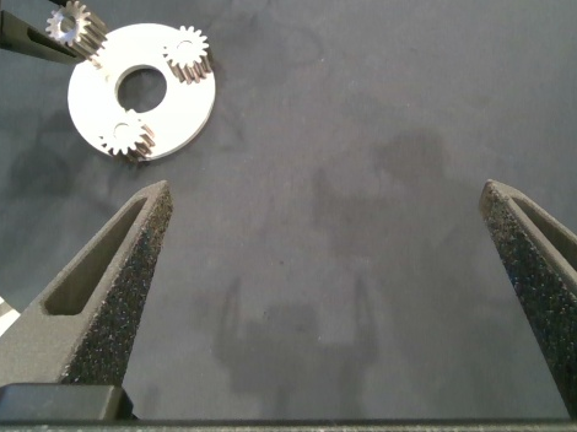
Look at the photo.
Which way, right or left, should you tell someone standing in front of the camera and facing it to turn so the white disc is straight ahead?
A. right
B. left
A.

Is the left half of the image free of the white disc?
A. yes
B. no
B.

